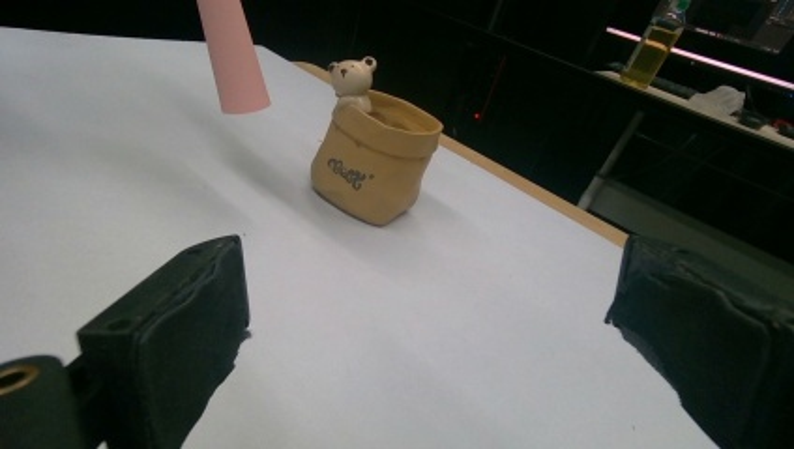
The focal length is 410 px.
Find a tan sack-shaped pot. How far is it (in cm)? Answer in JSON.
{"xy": [379, 144], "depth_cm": 26.8}
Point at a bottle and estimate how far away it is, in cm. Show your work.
Location: (663, 32)
Edge pixels: (645, 34), (671, 49)
Span in the image = sqrt((671 - 645)**2 + (49 - 34)**2) = 30 px
Actual span ~ 7.6 cm
Depth = focal length * actual span / span in the image = 410 * 7.6 / 30 = 103.9 cm
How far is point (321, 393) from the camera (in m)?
0.177
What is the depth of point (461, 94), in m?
1.799
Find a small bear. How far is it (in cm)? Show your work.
Location: (351, 72)
Edge pixels: (332, 80), (369, 85)
Span in the image = sqrt((369 - 332)**2 + (85 - 80)**2) = 37 px
Actual span ~ 2.5 cm
Depth = focal length * actual span / span in the image = 410 * 2.5 / 37 = 27.7 cm
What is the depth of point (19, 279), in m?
0.182
